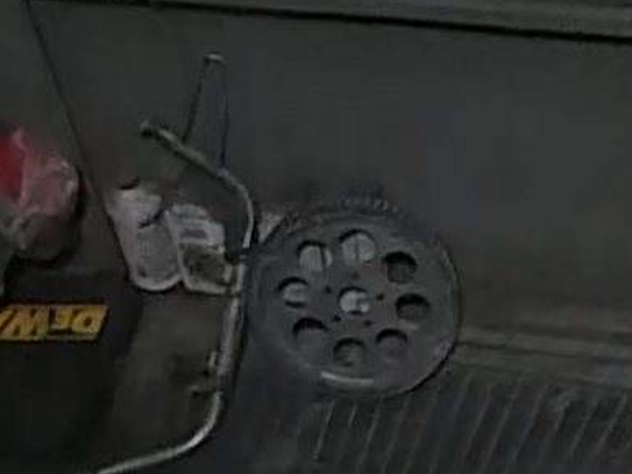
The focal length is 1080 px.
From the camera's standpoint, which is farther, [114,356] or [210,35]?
[114,356]

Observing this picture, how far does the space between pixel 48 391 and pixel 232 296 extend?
0.302 metres

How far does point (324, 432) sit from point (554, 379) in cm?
35.1

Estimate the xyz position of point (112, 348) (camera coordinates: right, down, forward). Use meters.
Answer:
(-0.283, 0.161, 1.592)

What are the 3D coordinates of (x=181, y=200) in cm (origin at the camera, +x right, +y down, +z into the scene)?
(-17.5, -4.6, 150.1)

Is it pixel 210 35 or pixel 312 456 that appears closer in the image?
pixel 210 35

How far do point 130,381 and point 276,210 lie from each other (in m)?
0.329

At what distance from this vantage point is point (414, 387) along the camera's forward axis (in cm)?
159.0

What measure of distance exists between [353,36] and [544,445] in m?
0.628

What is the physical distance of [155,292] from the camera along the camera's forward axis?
1681 millimetres

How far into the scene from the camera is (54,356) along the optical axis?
1.618m

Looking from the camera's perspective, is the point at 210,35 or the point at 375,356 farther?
the point at 375,356

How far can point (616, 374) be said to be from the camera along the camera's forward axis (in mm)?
1534

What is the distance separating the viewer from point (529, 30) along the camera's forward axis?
1336 mm

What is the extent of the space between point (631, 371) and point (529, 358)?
152mm

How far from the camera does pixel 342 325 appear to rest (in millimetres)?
1577

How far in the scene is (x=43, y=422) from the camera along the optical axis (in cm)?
164.5

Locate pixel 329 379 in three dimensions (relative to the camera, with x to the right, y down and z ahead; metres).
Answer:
(0.021, 0.215, 1.621)

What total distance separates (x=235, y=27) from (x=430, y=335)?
51.3 cm

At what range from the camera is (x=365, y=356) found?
5.226 ft

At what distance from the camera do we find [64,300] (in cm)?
162.0
